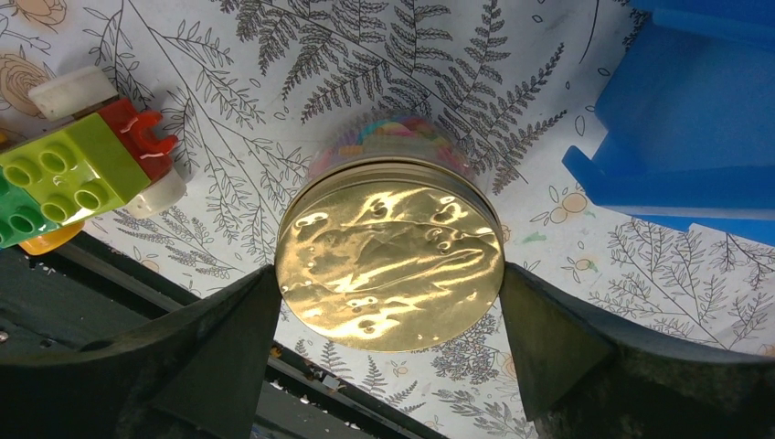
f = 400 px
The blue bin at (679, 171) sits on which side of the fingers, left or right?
Right
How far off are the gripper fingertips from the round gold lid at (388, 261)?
~1.5cm
